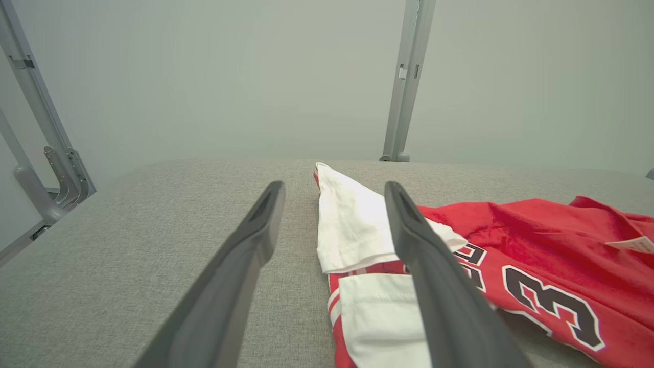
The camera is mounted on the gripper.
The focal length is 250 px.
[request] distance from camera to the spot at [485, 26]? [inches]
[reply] ~24.2 inches.
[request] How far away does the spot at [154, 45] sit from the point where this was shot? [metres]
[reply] ~0.611 metres.
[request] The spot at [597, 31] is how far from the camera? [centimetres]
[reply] ~61.7 centimetres.
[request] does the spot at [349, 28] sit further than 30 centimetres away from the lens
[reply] Yes.
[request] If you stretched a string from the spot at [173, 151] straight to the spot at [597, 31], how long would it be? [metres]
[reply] ~1.233 metres.
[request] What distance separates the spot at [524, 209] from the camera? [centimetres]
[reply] ~26.5 centimetres.
